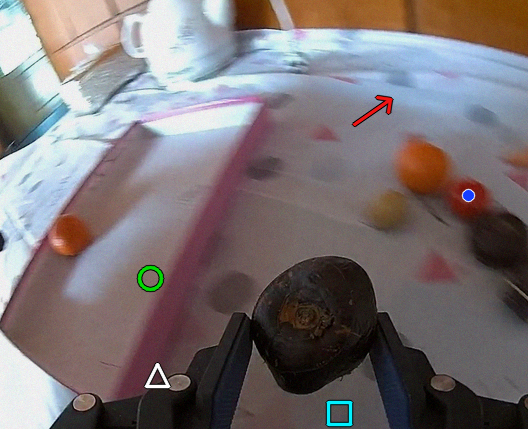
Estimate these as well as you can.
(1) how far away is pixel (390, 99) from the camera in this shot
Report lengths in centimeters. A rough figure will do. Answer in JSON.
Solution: {"value_cm": 30}
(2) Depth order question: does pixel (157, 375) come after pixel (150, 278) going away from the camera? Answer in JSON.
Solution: {"value": false}
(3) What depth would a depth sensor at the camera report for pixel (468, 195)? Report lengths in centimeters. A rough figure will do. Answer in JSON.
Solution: {"value_cm": 19}
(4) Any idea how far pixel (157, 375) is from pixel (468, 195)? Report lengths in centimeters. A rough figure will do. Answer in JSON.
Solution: {"value_cm": 23}
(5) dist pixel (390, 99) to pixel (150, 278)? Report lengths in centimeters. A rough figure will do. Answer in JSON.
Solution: {"value_cm": 28}
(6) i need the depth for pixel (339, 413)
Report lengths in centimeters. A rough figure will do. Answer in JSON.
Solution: {"value_cm": 14}
